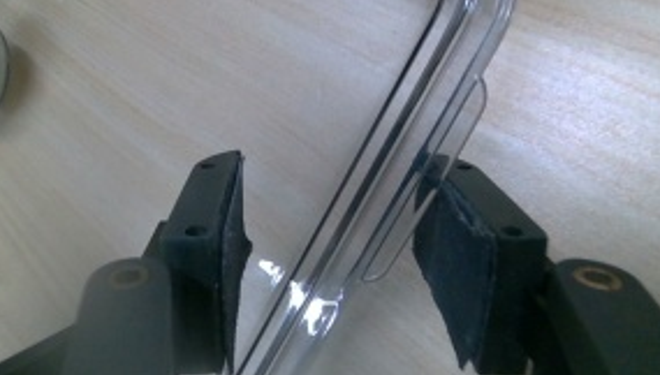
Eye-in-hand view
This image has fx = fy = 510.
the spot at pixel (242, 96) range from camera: 13 centimetres
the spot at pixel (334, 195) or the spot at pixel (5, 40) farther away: The spot at pixel (5, 40)
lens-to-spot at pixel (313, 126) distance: 12 centimetres
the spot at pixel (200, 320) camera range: 7 centimetres
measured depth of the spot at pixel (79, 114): 15 centimetres
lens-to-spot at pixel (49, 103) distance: 16 centimetres
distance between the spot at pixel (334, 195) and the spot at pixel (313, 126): 2 centimetres
